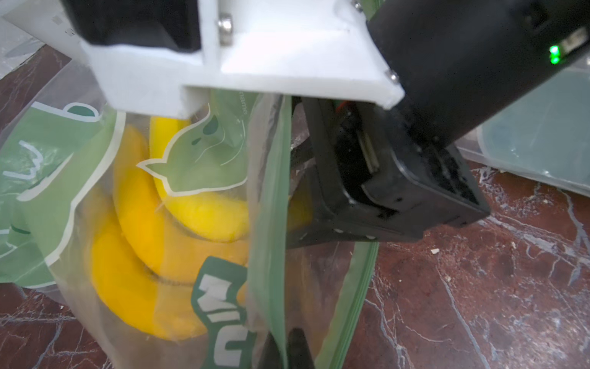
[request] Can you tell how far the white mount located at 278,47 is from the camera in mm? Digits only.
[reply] 68
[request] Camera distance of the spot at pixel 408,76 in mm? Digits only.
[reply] 87
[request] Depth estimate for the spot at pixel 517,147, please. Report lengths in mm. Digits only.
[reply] 186
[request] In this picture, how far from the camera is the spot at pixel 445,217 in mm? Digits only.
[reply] 98
